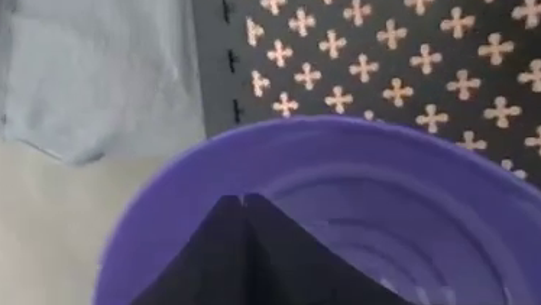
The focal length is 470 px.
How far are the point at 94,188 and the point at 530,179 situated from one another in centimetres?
139.1

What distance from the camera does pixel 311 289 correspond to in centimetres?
6.7

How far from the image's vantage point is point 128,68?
1.476ft

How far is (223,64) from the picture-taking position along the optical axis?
5.79 inches

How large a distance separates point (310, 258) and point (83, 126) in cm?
45.7

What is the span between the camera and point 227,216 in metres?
0.091

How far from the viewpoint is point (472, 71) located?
5.03 inches

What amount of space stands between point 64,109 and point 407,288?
0.429 meters

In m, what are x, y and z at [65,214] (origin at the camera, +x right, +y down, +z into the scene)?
(-0.654, 0.201, 1.427)

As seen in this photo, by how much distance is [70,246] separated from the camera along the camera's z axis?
143.6cm

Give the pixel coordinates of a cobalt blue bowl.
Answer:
(391, 218)

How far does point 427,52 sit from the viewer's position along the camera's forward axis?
0.130 meters

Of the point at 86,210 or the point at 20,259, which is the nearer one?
the point at 86,210

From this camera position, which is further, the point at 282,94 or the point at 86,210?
the point at 86,210

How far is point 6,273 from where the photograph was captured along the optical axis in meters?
1.554

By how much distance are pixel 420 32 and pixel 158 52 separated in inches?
14.05

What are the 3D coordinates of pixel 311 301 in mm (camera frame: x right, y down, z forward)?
(5, 20, 64)

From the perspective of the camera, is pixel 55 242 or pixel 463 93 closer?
pixel 463 93
